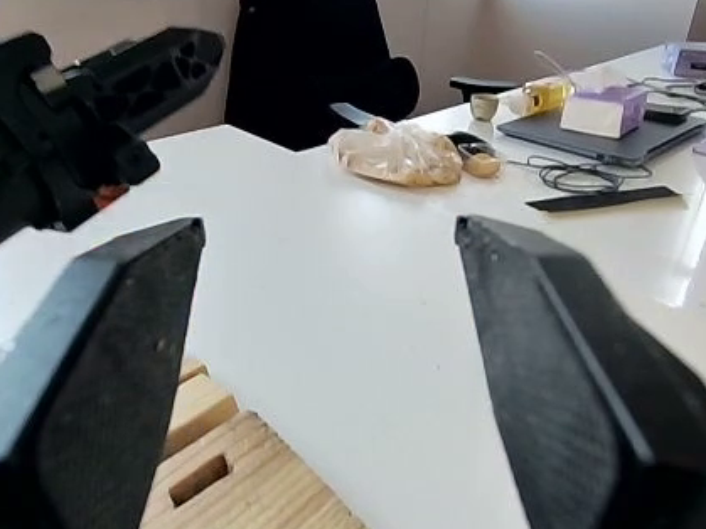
Give the true size of the plastic bag @ 401,154 along its longest axis. Roughly is fine.
195 millimetres.

Work out whether the plastic bag @ 401,154 or the laptop @ 540,128 is the more distant one.
The laptop.

